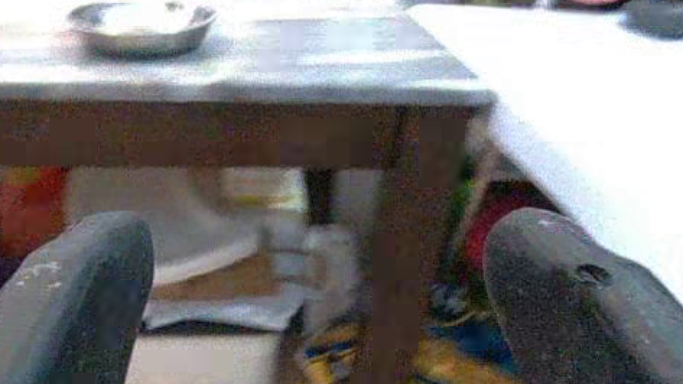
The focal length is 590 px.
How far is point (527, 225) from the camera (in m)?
0.092
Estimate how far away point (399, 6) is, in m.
0.750
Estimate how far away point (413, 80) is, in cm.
49.6
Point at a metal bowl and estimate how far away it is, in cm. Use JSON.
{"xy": [117, 33], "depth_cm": 48.7}
